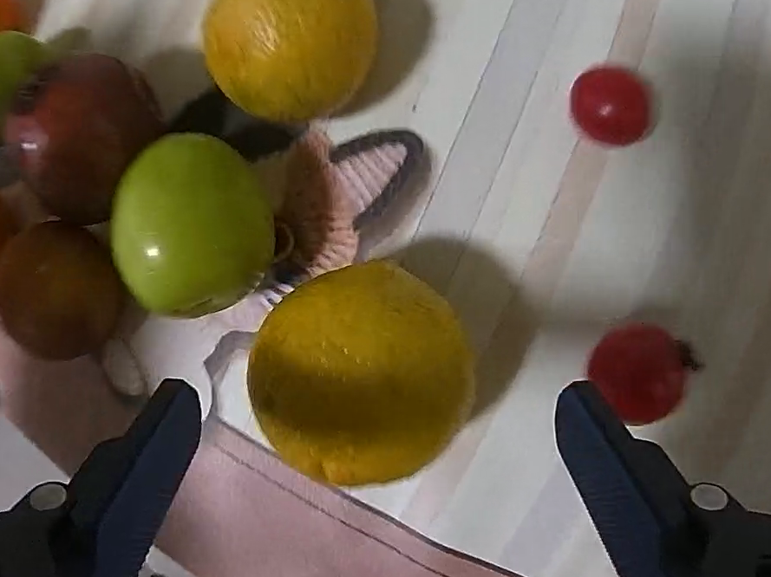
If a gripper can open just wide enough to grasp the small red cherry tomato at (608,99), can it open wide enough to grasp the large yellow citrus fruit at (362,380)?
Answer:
no
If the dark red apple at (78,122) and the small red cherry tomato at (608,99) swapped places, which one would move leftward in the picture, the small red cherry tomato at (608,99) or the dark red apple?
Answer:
the small red cherry tomato
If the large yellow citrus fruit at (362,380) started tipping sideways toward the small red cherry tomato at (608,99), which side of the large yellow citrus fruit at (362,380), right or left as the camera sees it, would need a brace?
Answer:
right
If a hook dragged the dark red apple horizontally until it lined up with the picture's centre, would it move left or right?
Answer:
right
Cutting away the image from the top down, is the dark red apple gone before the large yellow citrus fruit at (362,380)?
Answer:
yes
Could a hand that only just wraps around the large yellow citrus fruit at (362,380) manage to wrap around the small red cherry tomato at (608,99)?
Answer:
yes
